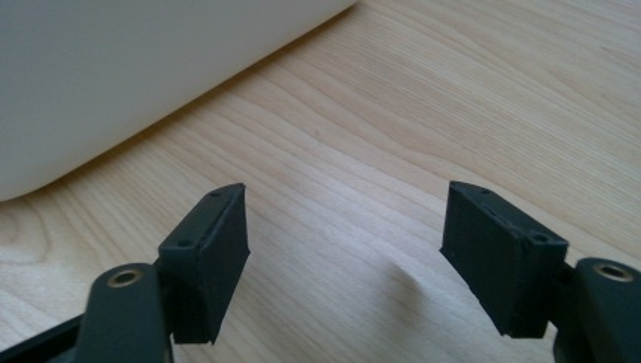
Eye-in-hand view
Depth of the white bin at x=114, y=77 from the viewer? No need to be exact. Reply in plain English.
The white bin at x=114, y=77 is at a depth of 11 centimeters.
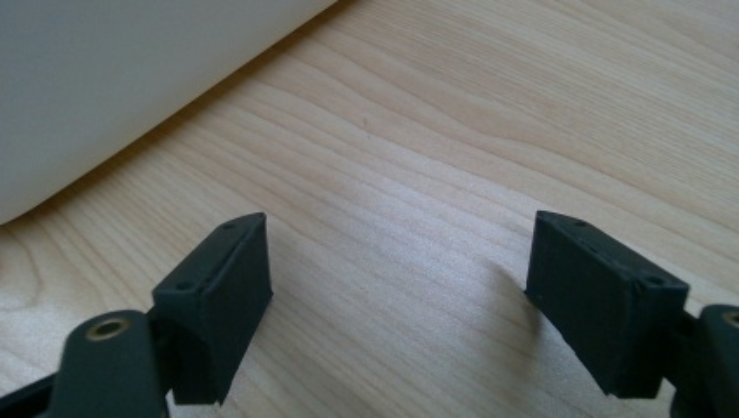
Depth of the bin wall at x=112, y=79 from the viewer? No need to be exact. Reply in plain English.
The bin wall at x=112, y=79 is at a depth of 11 centimeters.
